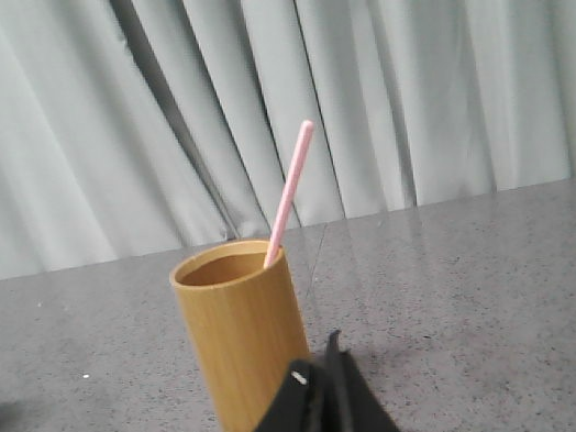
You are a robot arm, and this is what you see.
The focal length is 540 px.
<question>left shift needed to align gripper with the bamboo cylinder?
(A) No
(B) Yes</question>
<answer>B</answer>
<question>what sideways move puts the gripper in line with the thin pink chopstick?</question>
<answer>Left 8 mm.</answer>
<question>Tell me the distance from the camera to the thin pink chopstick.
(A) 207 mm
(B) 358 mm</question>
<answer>B</answer>
